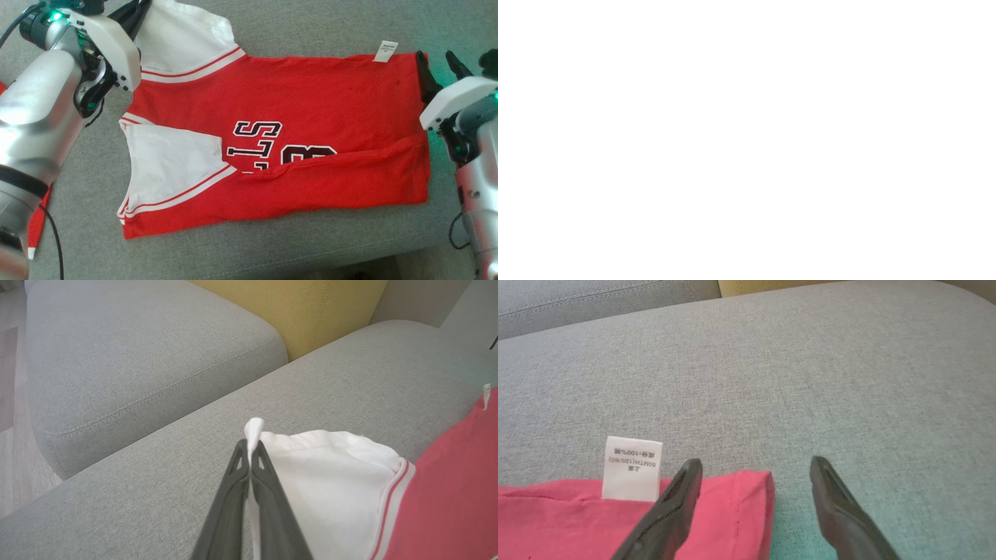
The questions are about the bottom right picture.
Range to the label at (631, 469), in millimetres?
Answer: The label at (631, 469) sits about 125 millimetres away.
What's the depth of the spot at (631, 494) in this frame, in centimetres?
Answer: Estimated at 12.8 centimetres.
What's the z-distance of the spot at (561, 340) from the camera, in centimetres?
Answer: Somewhere near 26.2 centimetres.
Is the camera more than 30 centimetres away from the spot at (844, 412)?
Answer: No
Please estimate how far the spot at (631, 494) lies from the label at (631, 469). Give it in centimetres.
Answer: I get 1.3 centimetres.
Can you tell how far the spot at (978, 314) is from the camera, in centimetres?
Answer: Maybe 24.5 centimetres.
